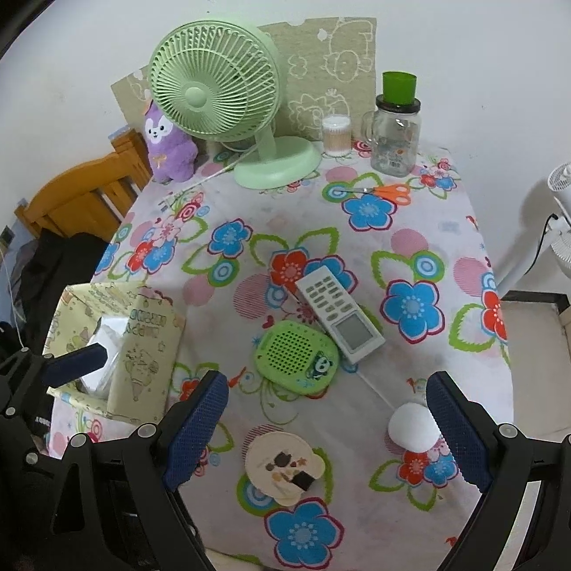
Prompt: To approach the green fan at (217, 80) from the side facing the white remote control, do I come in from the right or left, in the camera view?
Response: Right

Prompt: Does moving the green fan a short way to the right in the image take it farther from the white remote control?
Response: No

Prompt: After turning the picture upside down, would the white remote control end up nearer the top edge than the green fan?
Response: Yes

